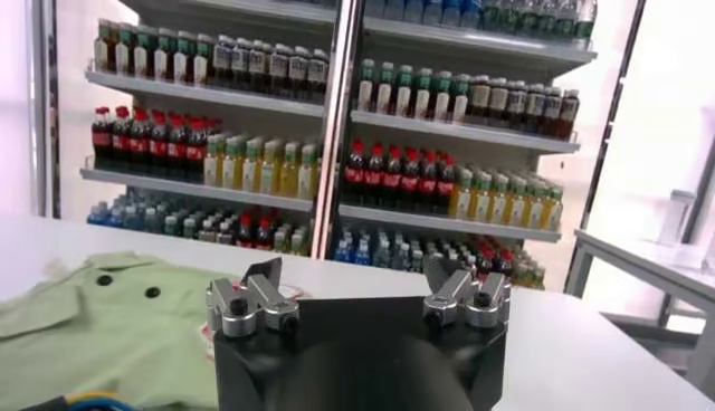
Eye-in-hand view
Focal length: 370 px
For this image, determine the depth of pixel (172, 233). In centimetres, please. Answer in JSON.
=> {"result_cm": 140.0}
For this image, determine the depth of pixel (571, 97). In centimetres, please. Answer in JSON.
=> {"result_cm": 134.8}
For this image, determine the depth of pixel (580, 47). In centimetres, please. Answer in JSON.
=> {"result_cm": 137.4}
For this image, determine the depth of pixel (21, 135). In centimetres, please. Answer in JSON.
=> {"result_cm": 186.9}
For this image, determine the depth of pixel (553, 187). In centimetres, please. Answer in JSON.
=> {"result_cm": 139.2}
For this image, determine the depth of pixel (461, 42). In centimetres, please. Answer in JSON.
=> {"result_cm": 133.1}
